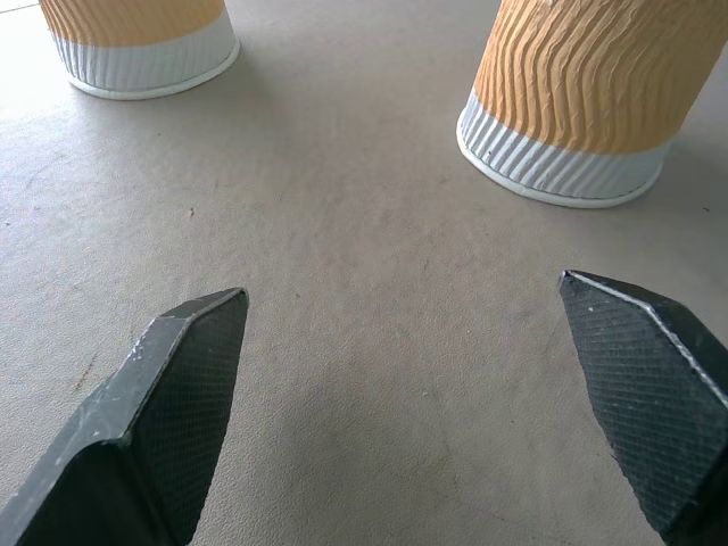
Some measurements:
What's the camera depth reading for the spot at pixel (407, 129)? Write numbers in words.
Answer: One hundred seventy-nine millimetres.
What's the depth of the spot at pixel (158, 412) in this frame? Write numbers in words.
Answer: Sixty-two millimetres.
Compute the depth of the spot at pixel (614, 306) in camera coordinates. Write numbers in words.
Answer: Seventy-nine millimetres.
